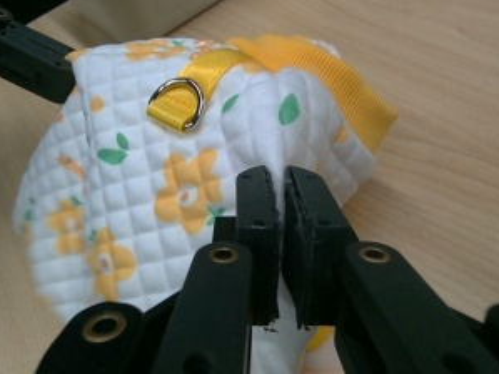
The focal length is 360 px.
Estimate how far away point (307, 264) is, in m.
0.075
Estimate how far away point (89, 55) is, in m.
0.158
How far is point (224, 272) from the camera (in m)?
0.061
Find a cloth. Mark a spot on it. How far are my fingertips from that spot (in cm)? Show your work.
Where the fingertips would meet: at (273, 194), depth ≈ 11.2 cm
Cloth: at (129, 186), depth ≈ 12.0 cm
Ahead = object depth − fingertip depth = 12.0 − 11.2 = 0.8 cm
Right of the fingertips ≈ -4.7 cm
Down from the fingertips ≈ -0.2 cm
Straight-line distance = √(ahead² + right² + down²) = √(0.8² + (-4.7)² + (-0.2)²) = 4.8 cm
